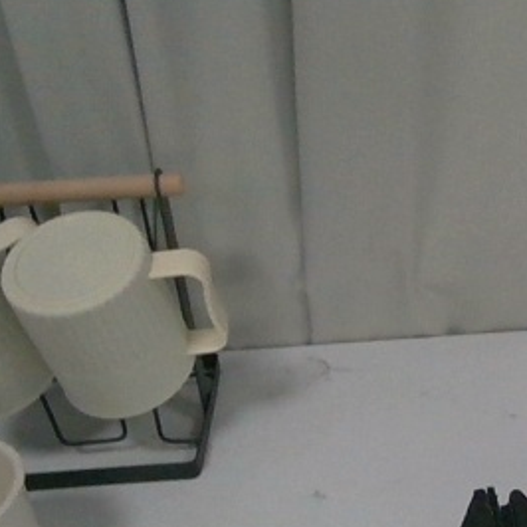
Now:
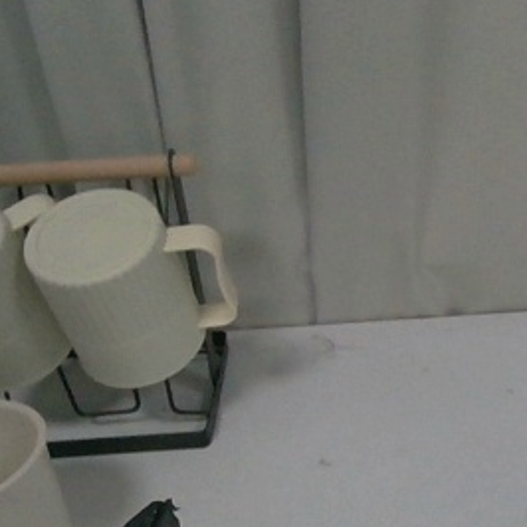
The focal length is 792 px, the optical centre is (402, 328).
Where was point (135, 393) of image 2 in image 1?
[122, 422]
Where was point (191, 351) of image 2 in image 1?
[179, 379]
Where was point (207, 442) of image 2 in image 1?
[196, 473]
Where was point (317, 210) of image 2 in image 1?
[312, 229]
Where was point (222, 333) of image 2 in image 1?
[214, 356]
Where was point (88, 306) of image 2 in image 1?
[68, 336]
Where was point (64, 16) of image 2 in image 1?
[45, 30]
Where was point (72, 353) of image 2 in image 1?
[55, 382]
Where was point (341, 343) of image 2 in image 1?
[337, 365]
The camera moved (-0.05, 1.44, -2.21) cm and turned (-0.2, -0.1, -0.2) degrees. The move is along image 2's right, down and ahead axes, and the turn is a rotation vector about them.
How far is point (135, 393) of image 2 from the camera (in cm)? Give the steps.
Match in image 1: (122, 422)
Lens distortion: small
With the camera's turn undone = (122, 422) rotated by (0.2, 0.1, 0.2) degrees = (123, 418)
Disparity in y = 418 - 393 = 25 px
Pixels from centre = 418 - 328 = 90 px
Depth = (focal length * move down - pixels from centre * move ahead) / disparity = (792 * 1.44 - 90 * (-2.21)) / 25 = (1140.48 - (-198.9)) / 25 = 1339.38 / 25 = 53.6 cm
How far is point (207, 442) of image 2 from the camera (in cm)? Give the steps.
Match in image 1: (196, 473)
Lens distortion: small
With the camera's turn undone = (196, 473) rotated by (0.2, 0.1, 0.2) degrees = (197, 469)
Disparity in y = 469 - 442 = 27 px
Pixels from centre = 469 - 328 = 141 px
Depth = (focal length * move down - pixels from centre * move ahead) / disparity = (792 * 1.44 - 141 * (-2.21)) / 27 = (1140.48 - (-311.61)) / 27 = 1452.09 / 27 = 53.8 cm
